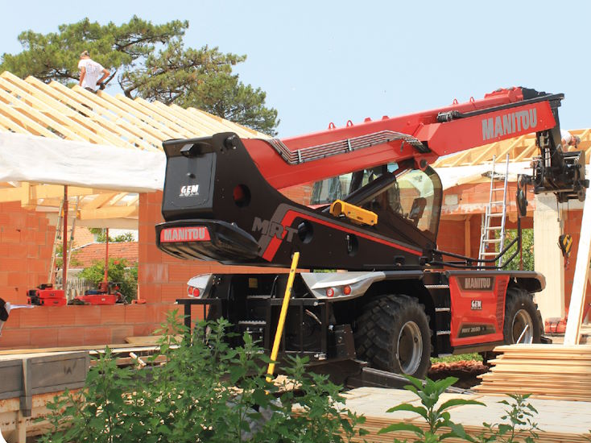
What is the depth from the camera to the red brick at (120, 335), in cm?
1268.8
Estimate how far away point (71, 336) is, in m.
11.961
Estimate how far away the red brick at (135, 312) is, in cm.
1294.5
